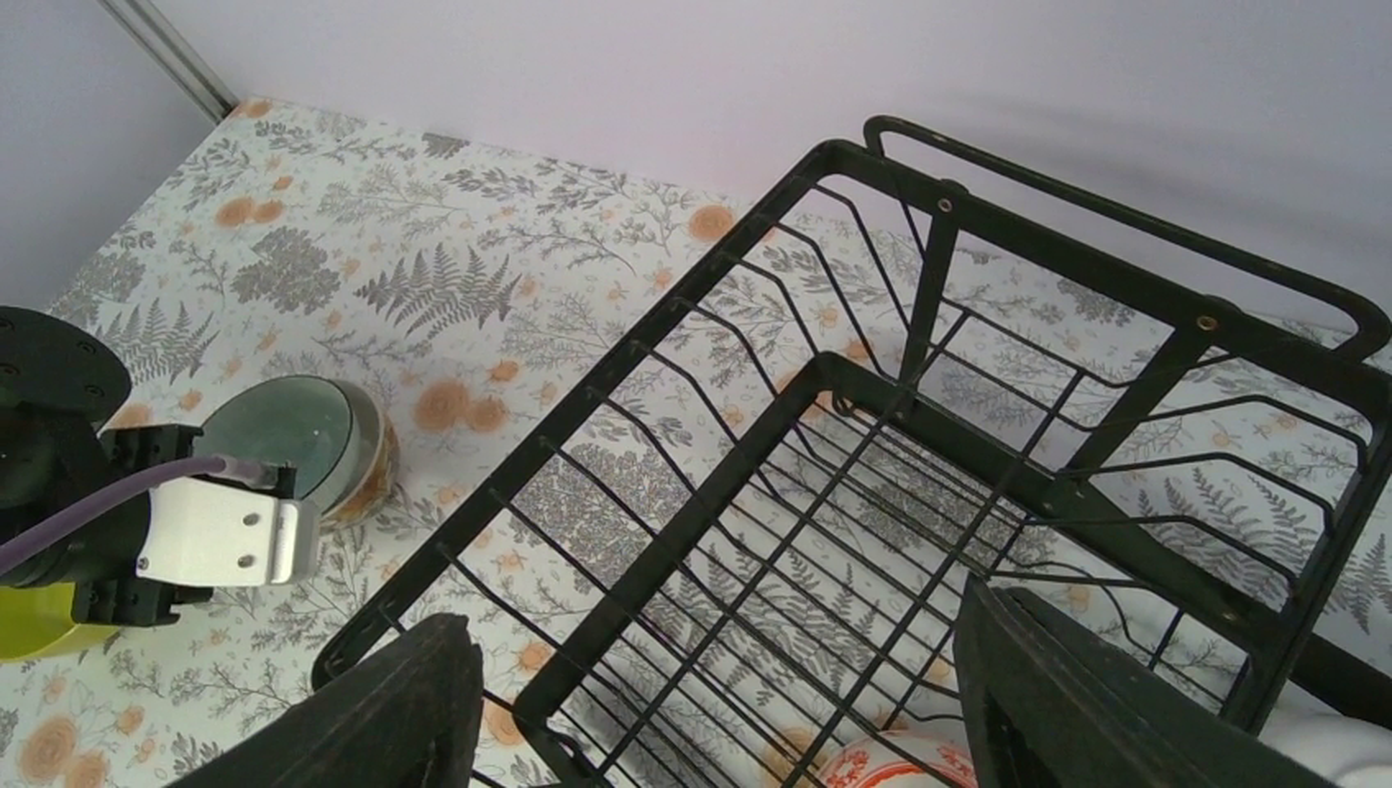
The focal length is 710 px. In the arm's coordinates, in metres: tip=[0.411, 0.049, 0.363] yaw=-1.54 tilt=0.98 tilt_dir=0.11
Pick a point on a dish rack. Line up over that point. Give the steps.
Dish rack: at (780, 616)
Going straight down, the gripper lands at: (796, 778)
Error right in the image ~ -0.004 m
Error up in the image ~ 0.089 m
Image right, in the arm's axes = (cos(yaw), sin(yaw)) = (cos(-1.54), sin(-1.54)) = (0.031, -1.000)
Image up, in the arm's axes = (-sin(yaw), cos(yaw)) = (1.000, 0.031)
Move = error right * image right + error up * image up = -0.004 * (0.031, -1.000) + 0.089 * (1.000, 0.031) = (0.089, 0.007) m
Goal = tip + move = (0.411, 0.049) + (0.089, 0.007) = (0.500, 0.056) m
Length of the move = sqrt(0.089**2 + 0.007**2) = 0.089 m
Lined up before moving (within 0.02 m)? 0.089 >= 0.02, so no
